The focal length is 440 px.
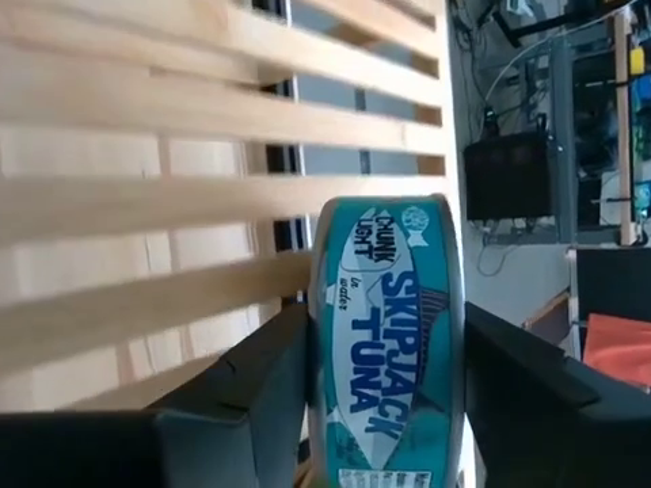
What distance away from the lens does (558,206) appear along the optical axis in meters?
2.429

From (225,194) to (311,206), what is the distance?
3.6 cm

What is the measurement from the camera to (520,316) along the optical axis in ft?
10.708

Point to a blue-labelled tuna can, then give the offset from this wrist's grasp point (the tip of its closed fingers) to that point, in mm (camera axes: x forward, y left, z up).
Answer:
[385, 354], offset (-16, 3, -5)

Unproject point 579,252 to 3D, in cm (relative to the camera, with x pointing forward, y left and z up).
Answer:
(383.5, -228.5, -7.9)

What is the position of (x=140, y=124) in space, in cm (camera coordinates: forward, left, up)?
(11.6, 4.8, 3.1)

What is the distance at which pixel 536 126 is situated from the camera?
2.748m

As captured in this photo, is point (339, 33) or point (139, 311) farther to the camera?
point (339, 33)

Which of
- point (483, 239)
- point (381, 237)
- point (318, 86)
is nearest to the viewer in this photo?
point (381, 237)

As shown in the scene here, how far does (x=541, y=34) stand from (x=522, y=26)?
0.476 feet

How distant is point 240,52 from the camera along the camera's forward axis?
142 millimetres

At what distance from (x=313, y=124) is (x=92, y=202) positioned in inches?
3.40

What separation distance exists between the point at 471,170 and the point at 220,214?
2709 mm

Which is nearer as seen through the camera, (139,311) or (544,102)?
(139,311)

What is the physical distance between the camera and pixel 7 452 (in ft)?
0.119

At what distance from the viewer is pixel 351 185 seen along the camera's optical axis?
178mm

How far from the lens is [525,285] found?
336.7 centimetres

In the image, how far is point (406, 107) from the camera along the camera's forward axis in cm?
22.2
